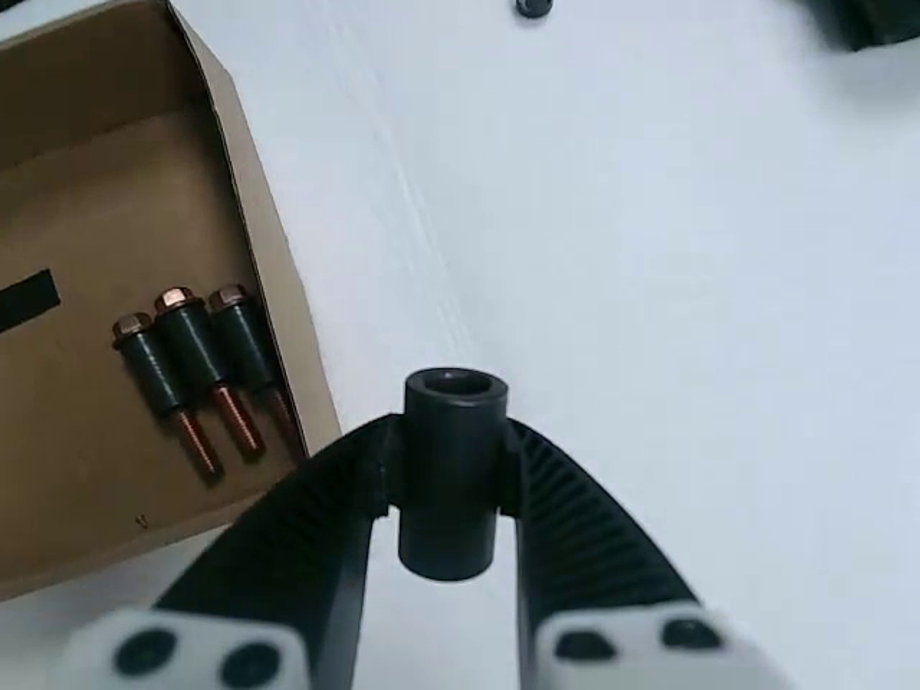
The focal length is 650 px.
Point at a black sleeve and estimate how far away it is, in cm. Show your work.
Pixel: (453, 496)
Edges: (453, 580), (462, 369)
Apparent span = √((462 − 453)² + (580 − 369)²) = 211 px
Real span ≈ 4.4 cm
Depth = focal length × real span / apparent span = 650 × 4.4 / 211 = 13.6 cm
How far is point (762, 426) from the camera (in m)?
0.251
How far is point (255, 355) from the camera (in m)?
0.258
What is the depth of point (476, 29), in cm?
27.8
